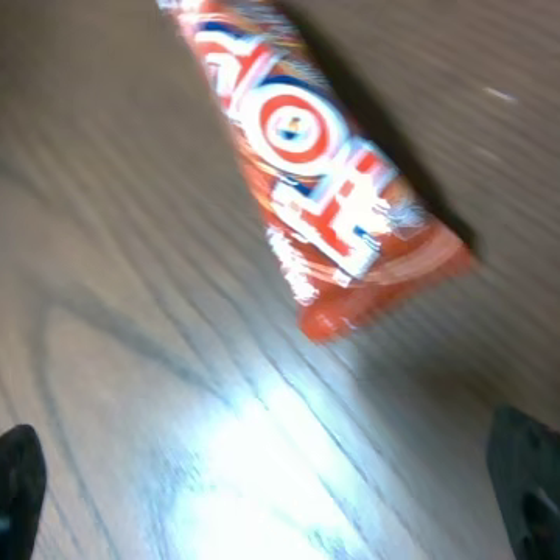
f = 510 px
left-right and up-down from the tool axis to the candy bar @ [315, 178] ... 1.7 cm right / 3.7 cm up
the candy bar @ [315, 178] approach depth from fingertips ... 7.3 cm
